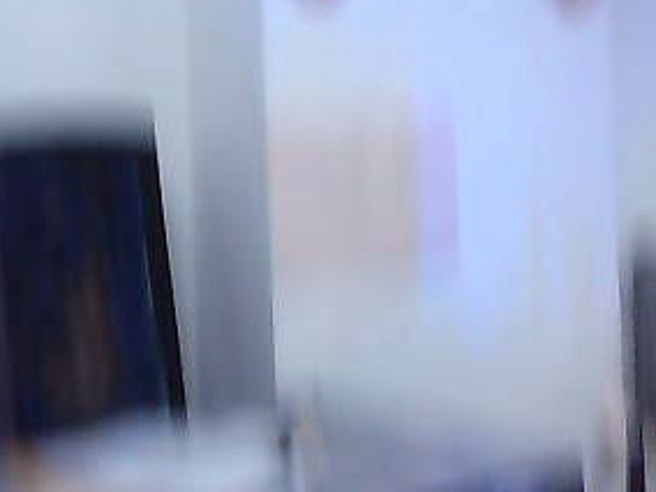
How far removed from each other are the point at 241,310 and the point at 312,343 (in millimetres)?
102

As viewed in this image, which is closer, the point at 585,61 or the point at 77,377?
the point at 77,377

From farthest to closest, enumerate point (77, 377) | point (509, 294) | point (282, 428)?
point (509, 294) > point (77, 377) > point (282, 428)

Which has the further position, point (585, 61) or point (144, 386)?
point (585, 61)

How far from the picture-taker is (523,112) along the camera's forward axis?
1.43 m

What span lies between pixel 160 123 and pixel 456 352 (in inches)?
18.98

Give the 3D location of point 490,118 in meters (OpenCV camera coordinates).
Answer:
(0.214, -0.168, 1.395)

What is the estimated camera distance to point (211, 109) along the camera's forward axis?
51.76 inches

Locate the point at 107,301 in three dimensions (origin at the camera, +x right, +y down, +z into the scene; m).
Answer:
(-0.252, 0.064, 1.193)

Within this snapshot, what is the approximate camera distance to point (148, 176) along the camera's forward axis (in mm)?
1241

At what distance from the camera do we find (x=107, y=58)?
1266mm

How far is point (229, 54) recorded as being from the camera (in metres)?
1.26

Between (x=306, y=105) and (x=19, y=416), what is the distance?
0.48m

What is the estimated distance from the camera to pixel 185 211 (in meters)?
1.36

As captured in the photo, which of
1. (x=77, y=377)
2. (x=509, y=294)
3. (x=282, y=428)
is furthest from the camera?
(x=509, y=294)

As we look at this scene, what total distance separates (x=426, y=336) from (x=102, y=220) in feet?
1.45

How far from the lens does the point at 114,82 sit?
4.186 feet

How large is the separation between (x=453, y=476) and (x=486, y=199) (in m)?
0.63

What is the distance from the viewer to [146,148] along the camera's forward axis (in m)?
1.24

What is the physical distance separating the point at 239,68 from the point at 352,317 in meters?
0.33

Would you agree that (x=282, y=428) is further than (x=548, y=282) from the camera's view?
No

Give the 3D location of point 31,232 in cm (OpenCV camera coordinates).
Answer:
(-33.1, -1.4, 115.1)

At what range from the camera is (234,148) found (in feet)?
4.20
